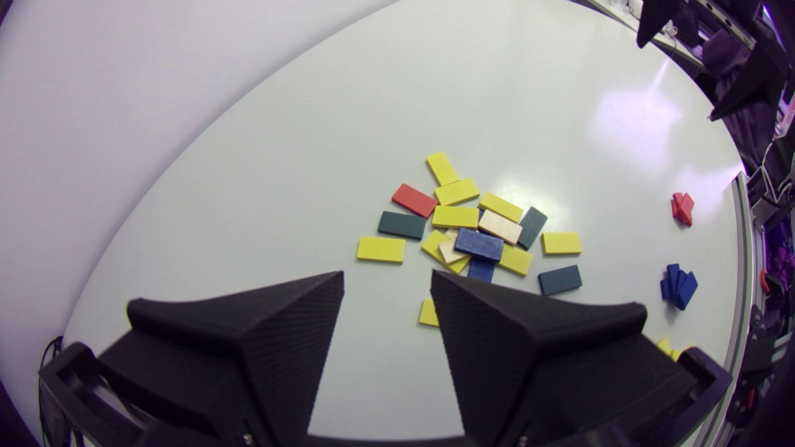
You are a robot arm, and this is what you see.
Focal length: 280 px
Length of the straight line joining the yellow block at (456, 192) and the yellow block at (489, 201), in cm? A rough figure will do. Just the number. 3
